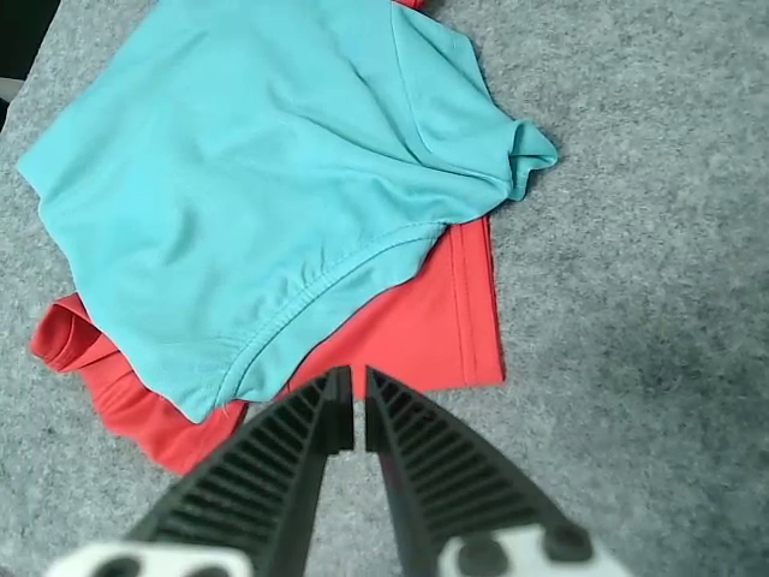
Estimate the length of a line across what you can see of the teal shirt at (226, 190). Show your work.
True size ≈ 23.3 cm
Edges: (85, 303), (436, 23)
Size in the image = √((436 − 85)² + (303 − 23)²) = 449 px
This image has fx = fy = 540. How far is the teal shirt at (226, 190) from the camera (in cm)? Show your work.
Distance from the camera = focal length × true size / size in the image = 540 × 23.3 / 449 = 28.0 cm
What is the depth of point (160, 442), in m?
0.28
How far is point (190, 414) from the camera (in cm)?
25.0
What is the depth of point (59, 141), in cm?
33.5
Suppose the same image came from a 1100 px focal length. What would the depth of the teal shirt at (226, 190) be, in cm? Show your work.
Distance from the camera = focal length × true size / size in the image = 1100 × 23.3 / 449 = 57.1 cm
